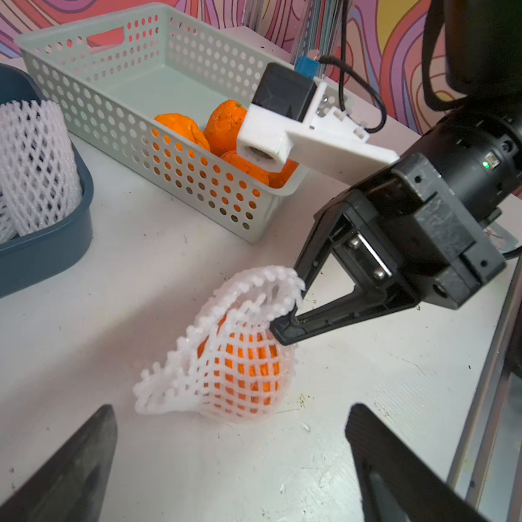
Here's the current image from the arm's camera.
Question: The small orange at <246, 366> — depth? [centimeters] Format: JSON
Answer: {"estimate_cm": 17}

